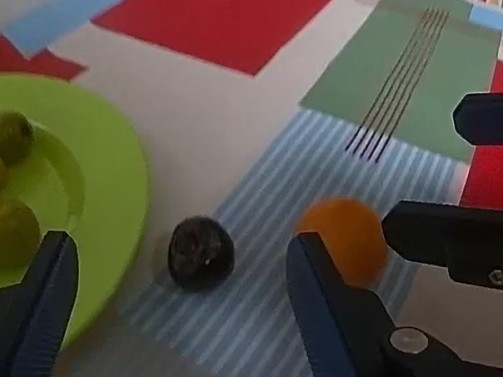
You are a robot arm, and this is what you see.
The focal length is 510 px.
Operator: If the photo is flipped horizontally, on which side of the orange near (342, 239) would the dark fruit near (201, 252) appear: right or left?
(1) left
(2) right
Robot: (2)
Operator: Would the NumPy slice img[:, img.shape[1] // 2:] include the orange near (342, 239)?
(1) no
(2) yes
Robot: (2)
